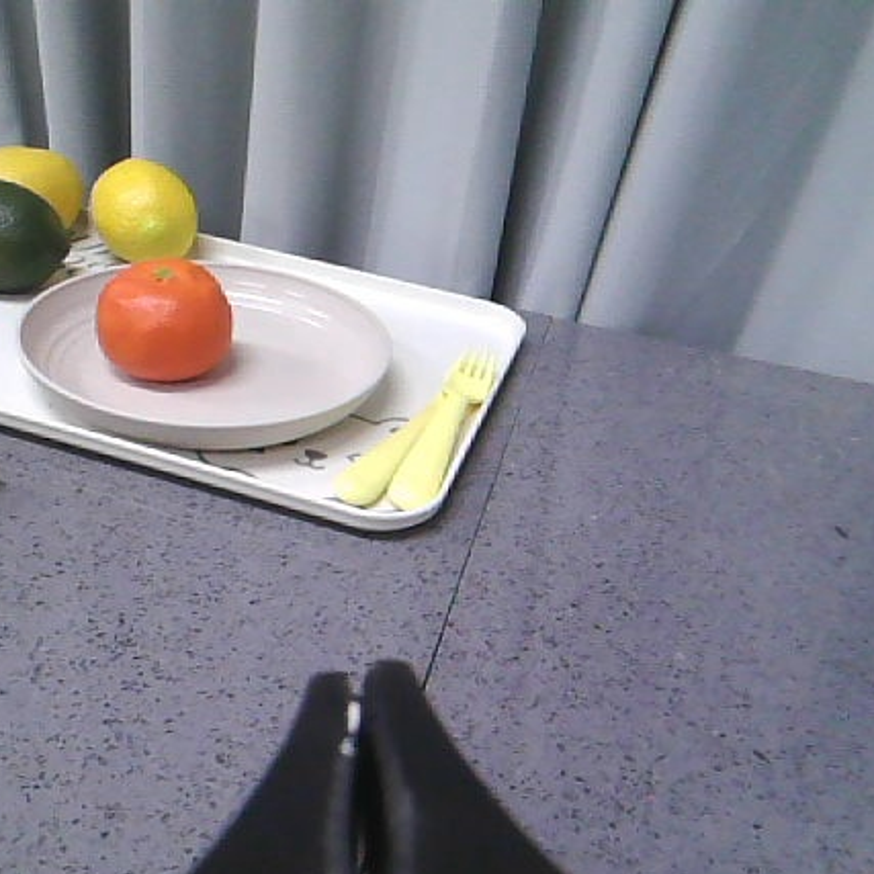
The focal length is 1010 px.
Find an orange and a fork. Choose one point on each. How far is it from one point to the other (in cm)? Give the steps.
Orange: pixel (162, 312), depth ≈ 50.6 cm
Fork: pixel (416, 482), depth ≈ 47.1 cm
Gap across the image ≈ 15.1 cm
Depth gap = 50.6 - 47.1 = 3.5 cm
Total distance = √(gap across the image² + depth gap²) = √(15.1² + 3.5²) = 15.5 cm
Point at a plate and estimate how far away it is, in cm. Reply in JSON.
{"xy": [308, 359], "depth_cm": 58.8}
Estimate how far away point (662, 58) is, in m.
0.606
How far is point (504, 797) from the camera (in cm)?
33.9
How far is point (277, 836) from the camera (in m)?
0.079
